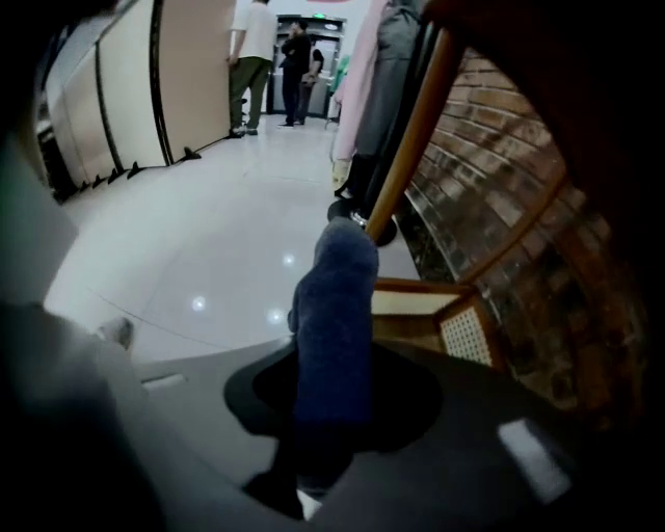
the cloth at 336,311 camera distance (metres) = 0.076
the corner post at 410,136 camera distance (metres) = 0.088
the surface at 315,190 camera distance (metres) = 0.725
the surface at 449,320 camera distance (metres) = 0.297
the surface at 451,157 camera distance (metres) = 0.374
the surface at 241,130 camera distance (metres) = 1.305
